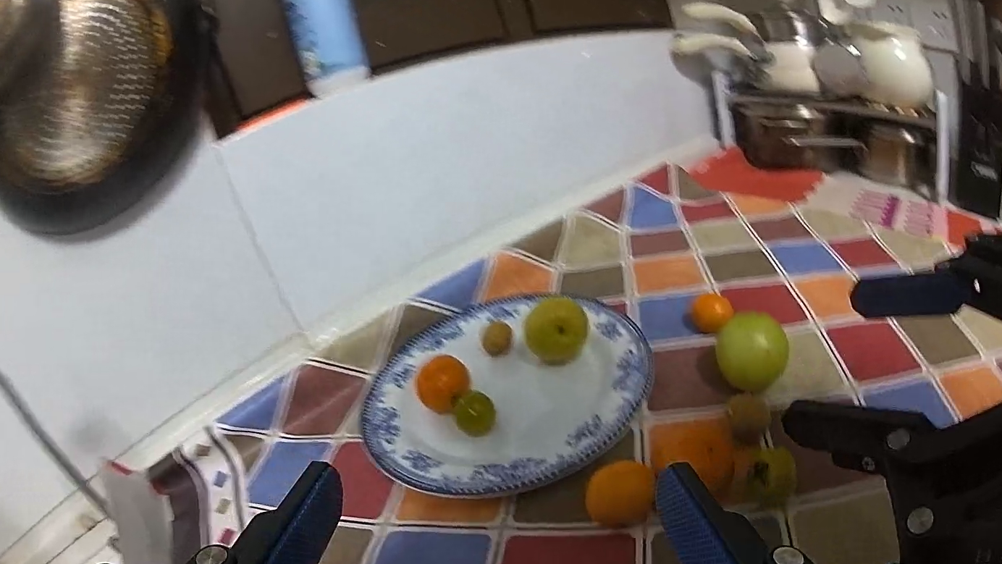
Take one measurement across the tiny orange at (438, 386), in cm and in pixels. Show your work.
True size ≈ 4.0 cm
Edges: (424, 404), (459, 361)
Size in the image = √((459 - 424)² + (404 - 361)²) = 55 px
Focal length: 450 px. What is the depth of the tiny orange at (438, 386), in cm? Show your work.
Distance = focal length × true size / size in the image = 450 × 4.0 / 55 = 32.7 cm
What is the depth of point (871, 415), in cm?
9.1
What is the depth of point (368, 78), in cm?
35.0
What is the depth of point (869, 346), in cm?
24.7
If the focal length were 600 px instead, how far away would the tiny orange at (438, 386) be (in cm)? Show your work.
Distance = focal length × true size / size in the image = 600 × 4.0 / 55 = 43.6 cm
